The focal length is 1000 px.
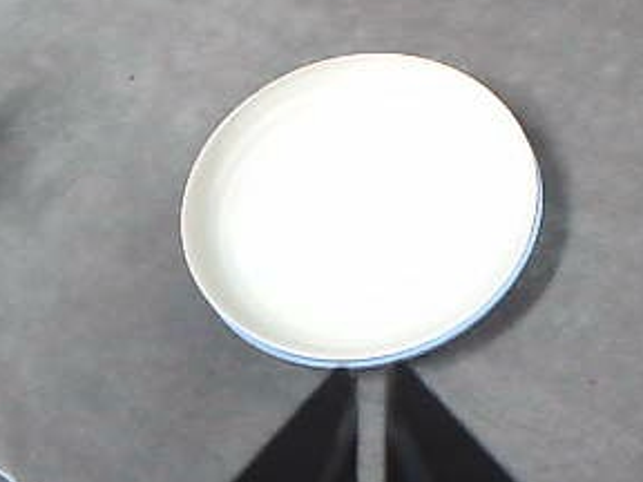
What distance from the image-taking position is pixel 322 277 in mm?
559

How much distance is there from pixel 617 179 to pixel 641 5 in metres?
0.137

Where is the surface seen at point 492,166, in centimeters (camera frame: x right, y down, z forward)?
(9.7, -4.2, 56.6)

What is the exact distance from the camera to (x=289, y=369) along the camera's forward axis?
1.808 ft

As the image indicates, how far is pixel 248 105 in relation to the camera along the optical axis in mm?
632

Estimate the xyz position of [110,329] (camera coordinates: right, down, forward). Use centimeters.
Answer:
(-12.2, 5.0, 59.6)

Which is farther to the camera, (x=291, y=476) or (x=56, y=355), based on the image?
(x=56, y=355)

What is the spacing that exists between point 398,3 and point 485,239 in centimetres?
21.2

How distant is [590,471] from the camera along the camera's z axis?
47.4 centimetres

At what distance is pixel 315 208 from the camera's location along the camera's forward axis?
0.589 m

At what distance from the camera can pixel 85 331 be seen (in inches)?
23.60

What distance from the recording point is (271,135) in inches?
24.80

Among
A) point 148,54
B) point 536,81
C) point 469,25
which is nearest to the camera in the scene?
point 536,81

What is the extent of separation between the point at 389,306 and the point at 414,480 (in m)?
0.448

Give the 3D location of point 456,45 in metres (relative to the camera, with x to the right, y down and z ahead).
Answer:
(0.088, -0.128, 0.646)

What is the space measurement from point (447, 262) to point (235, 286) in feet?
0.391

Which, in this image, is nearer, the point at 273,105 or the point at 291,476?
the point at 291,476

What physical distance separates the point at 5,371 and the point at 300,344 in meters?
0.183

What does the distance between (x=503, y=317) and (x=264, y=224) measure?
153 millimetres

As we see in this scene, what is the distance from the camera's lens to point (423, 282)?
54.6 centimetres

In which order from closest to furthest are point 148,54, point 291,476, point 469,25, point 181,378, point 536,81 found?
point 291,476, point 181,378, point 536,81, point 469,25, point 148,54

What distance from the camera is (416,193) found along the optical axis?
1.883ft

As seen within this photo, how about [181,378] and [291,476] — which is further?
[181,378]
